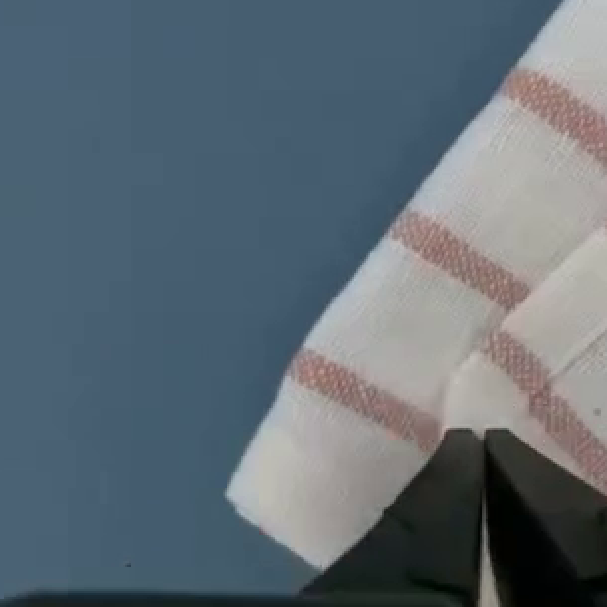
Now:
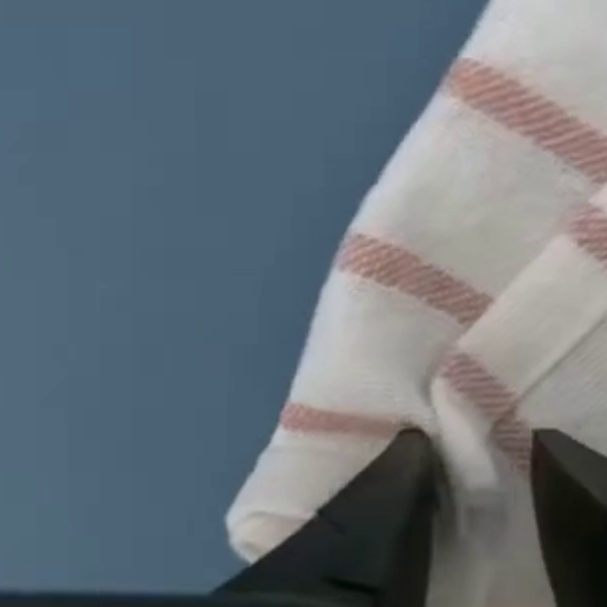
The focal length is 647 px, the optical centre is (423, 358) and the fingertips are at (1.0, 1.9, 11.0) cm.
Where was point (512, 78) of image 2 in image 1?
[565, 89]
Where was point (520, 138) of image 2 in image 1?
[567, 141]
